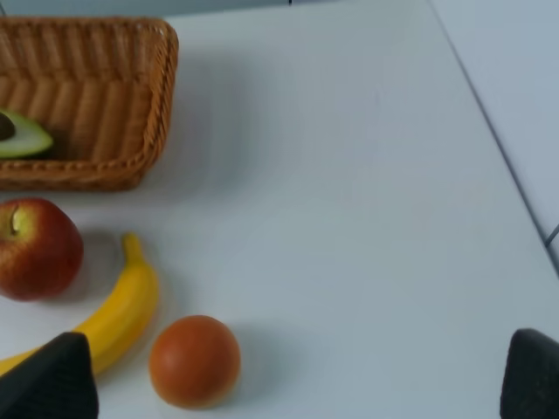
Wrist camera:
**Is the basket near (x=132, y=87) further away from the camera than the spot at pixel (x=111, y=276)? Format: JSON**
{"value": true}

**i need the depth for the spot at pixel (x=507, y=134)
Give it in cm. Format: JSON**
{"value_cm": 52.1}

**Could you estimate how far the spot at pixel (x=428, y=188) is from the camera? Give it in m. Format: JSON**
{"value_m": 0.499}

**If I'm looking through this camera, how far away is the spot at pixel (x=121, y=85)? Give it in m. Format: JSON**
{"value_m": 0.548}

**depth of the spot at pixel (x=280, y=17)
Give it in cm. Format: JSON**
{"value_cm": 62.3}

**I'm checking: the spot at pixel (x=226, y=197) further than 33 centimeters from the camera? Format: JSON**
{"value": true}

